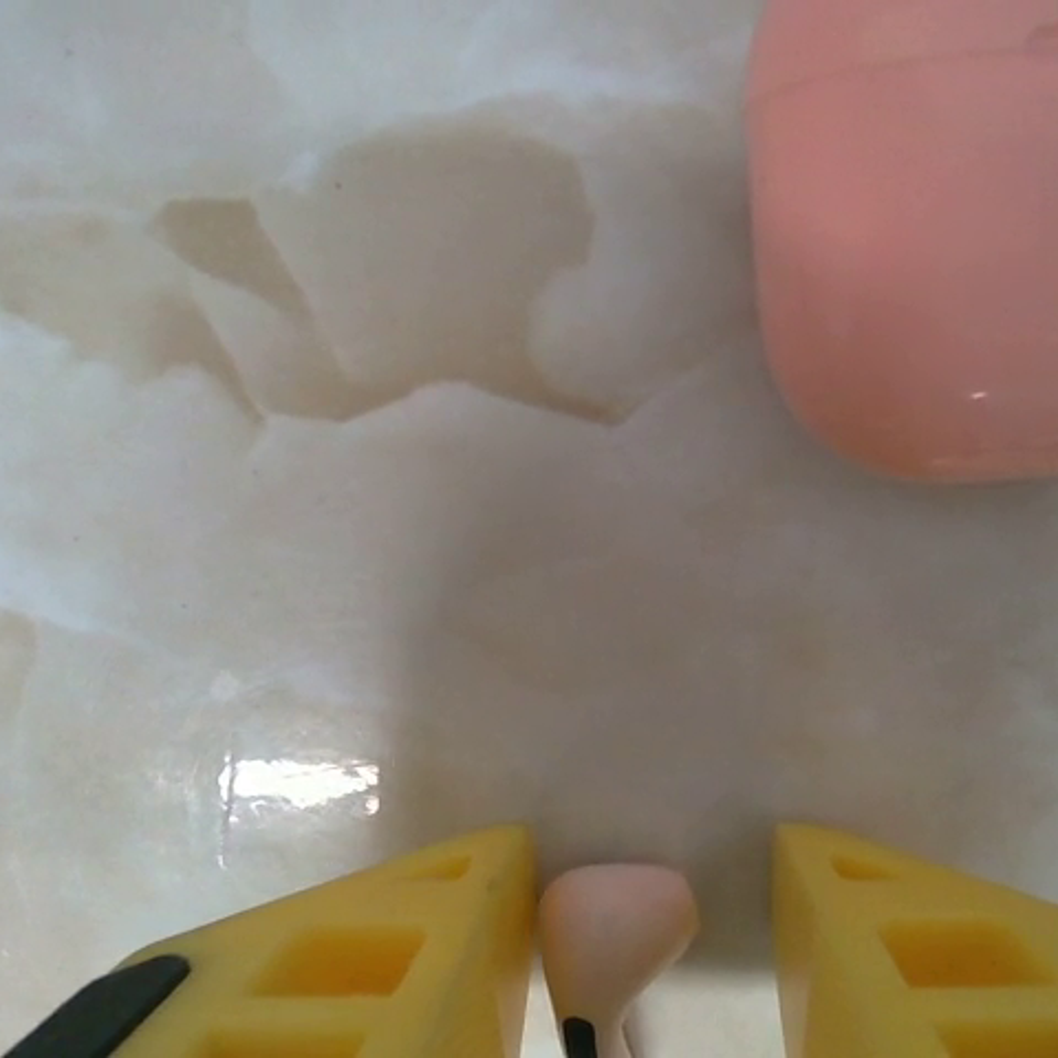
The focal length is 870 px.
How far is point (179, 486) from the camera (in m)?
0.085
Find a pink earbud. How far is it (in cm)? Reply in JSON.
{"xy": [616, 922], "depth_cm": 8.6}
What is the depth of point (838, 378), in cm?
6.6
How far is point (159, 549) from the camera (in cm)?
8.6
